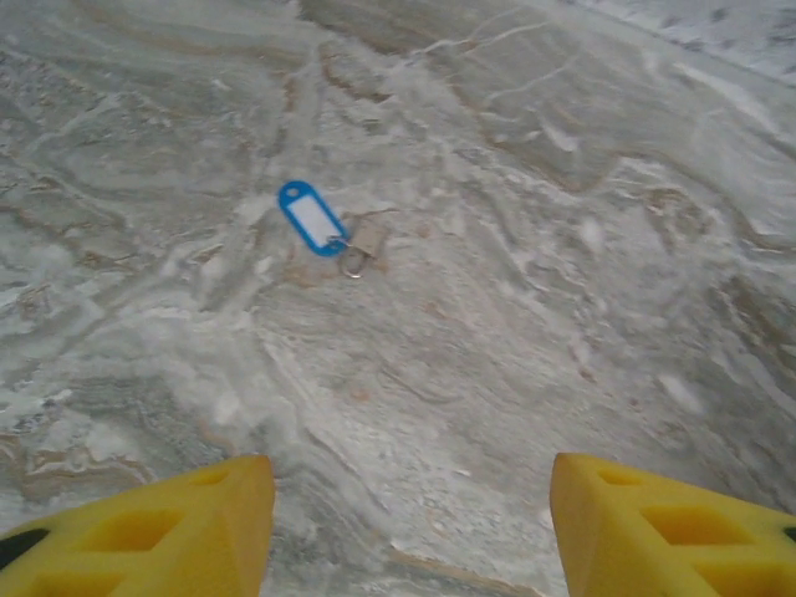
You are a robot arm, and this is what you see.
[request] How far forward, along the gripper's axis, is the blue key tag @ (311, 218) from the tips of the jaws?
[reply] Approximately 19.6 centimeters
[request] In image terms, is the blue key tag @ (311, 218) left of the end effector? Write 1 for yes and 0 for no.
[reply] 1
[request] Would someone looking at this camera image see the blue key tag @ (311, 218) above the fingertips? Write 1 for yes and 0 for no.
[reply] 1
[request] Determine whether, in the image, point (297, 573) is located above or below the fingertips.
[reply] Below
